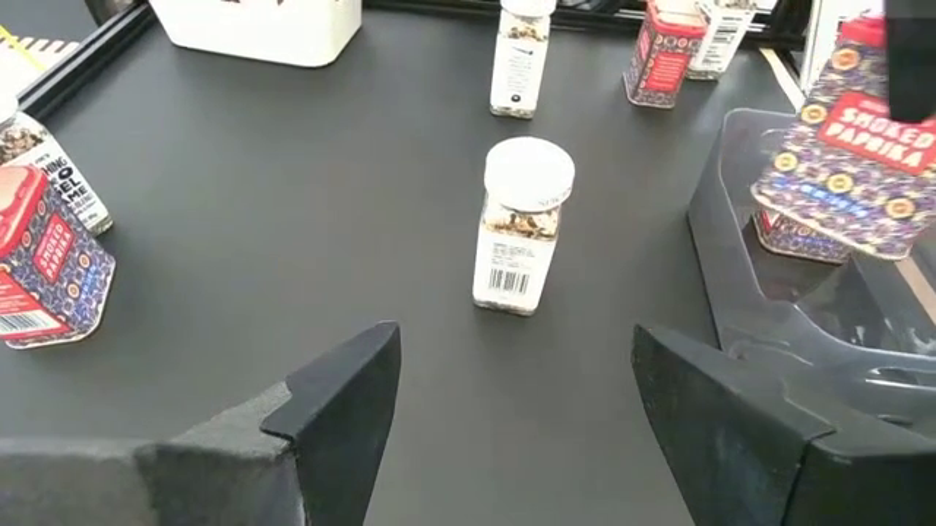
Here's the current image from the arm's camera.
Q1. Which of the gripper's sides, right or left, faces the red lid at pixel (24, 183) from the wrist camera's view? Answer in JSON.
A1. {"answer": "left"}

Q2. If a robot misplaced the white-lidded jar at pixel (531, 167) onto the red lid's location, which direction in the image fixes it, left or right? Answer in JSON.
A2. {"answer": "right"}

